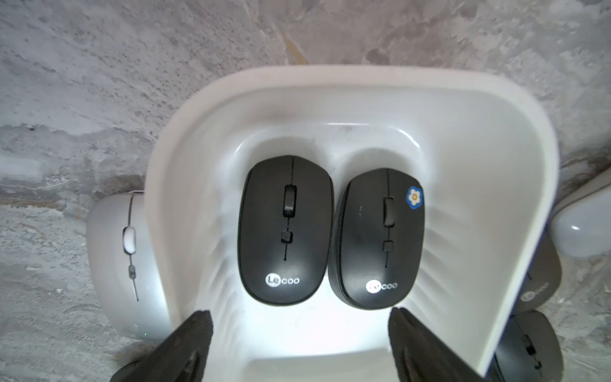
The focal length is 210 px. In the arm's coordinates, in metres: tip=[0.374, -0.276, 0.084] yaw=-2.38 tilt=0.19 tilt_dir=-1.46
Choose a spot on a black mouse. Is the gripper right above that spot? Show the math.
Black mouse: at (287, 196)
Spot straight below the gripper: (293, 264)
Offset right in the image: about -0.002 m
Offset up in the image: about 0.038 m
Image right, in the arm's axes = (cos(yaw), sin(yaw)) = (cos(-2.38), sin(-2.38)) = (-0.724, -0.690)
Image up, in the arm's axes = (-sin(yaw), cos(yaw)) = (0.690, -0.724)
Move = offset right * image right + offset up * image up = -0.002 * (-0.724, -0.690) + 0.038 * (0.690, -0.724) = (0.028, -0.026) m
Target = tip + move = (0.374, -0.276) + (0.028, -0.026) = (0.402, -0.302) m
Distance to move = sqrt(0.028^2 + (-0.026)^2) = 0.038 m
Lined up (within 0.02 m)? 0.038 >= 0.02, so no
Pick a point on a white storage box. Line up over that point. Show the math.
White storage box: at (347, 118)
Spot straight below the gripper: (293, 264)
Offset right in the image: about 0.037 m
Offset up in the image: about 0.078 m
Image right, in the arm's axes = (cos(yaw), sin(yaw)) = (cos(-2.38), sin(-2.38)) = (-0.724, -0.690)
Image up, in the arm's axes = (-sin(yaw), cos(yaw)) = (0.690, -0.724)
Move = offset right * image right + offset up * image up = 0.037 * (-0.724, -0.690) + 0.078 * (0.690, -0.724) = (0.027, -0.082) m
Target = tip + move = (0.374, -0.276) + (0.027, -0.082) = (0.401, -0.358) m
Distance to move = sqrt(0.027^2 + (-0.082)^2) = 0.086 m
Lined up to begin with (within 0.02 m)? 0.086 >= 0.02, so no
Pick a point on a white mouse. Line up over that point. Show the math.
White mouse: at (119, 245)
Spot straight below the gripper: (293, 264)
Offset right in the image: about -0.102 m
Offset up in the image: about 0.012 m
Image right, in the arm's axes = (cos(yaw), sin(yaw)) = (cos(-2.38), sin(-2.38)) = (-0.724, -0.690)
Image up, in the arm's axes = (-sin(yaw), cos(yaw)) = (0.690, -0.724)
Move = offset right * image right + offset up * image up = -0.102 * (-0.724, -0.690) + 0.012 * (0.690, -0.724) = (0.082, 0.062) m
Target = tip + move = (0.374, -0.276) + (0.082, 0.062) = (0.456, -0.214) m
Distance to move = sqrt(0.082^2 + 0.062^2) = 0.103 m
Lined up to begin with (within 0.02 m)? 0.103 >= 0.02, so no
